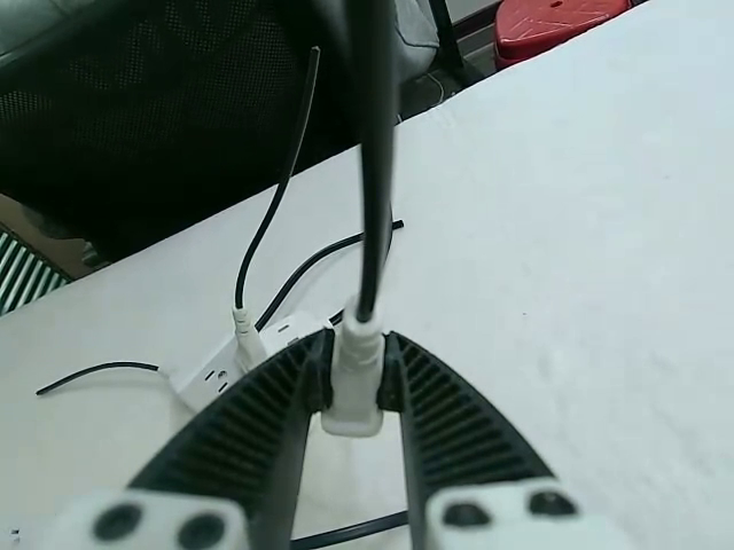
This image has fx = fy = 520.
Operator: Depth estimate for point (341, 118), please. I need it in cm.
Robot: About 66.4 cm.
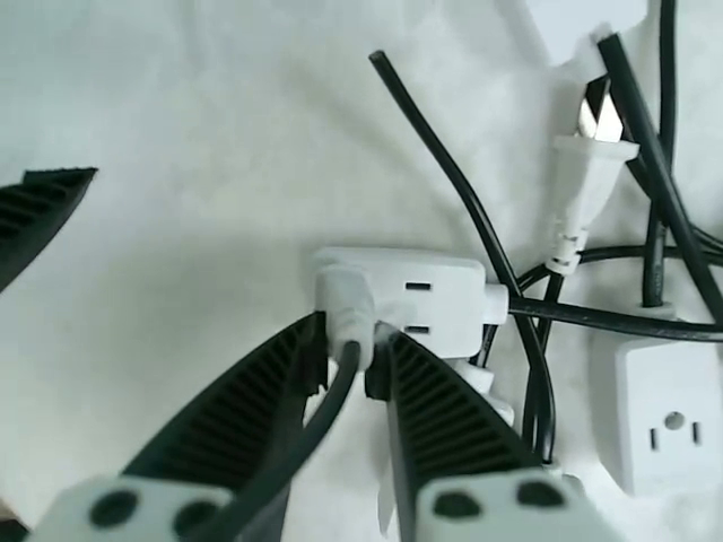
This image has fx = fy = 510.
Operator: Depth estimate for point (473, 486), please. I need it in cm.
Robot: About 7.8 cm.
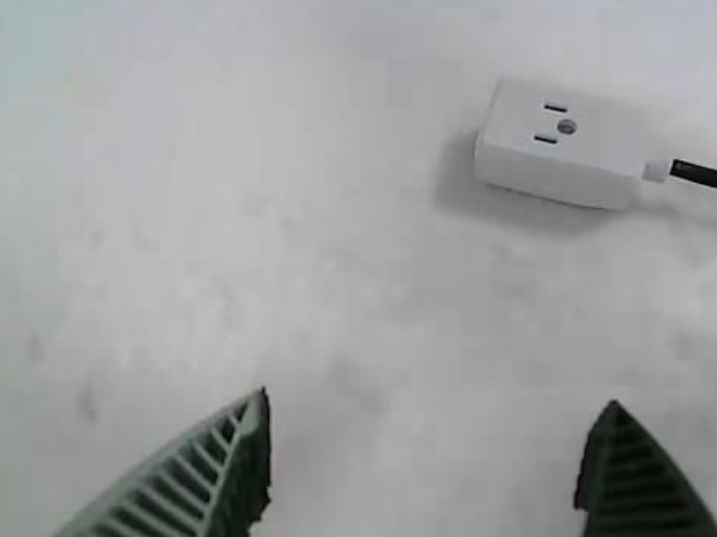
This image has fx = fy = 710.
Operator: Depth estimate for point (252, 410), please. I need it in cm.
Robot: About 11.5 cm.
